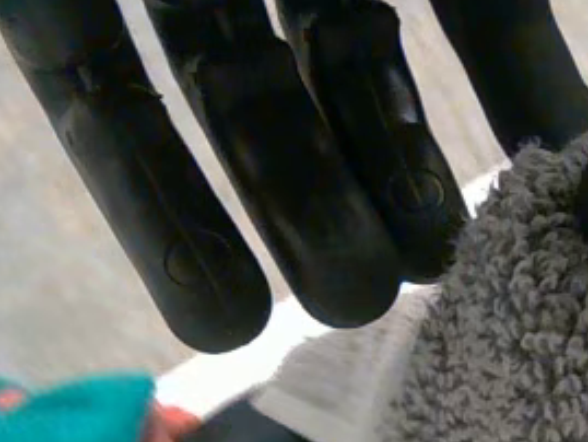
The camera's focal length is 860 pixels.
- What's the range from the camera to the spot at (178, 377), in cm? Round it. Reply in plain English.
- The spot at (178, 377) has a depth from the camera of 69 cm.
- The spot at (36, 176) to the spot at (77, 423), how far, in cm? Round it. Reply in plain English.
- The straight-line distance between the spot at (36, 176) and the spot at (77, 423) is 31 cm.
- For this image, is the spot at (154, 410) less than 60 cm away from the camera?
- Yes.
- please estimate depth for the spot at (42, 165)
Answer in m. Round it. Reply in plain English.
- The depth of the spot at (42, 165) is 0.67 m.
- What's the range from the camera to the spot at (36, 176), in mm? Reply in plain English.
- Looking through the camera, the spot at (36, 176) is about 671 mm away.
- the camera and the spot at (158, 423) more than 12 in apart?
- Yes.
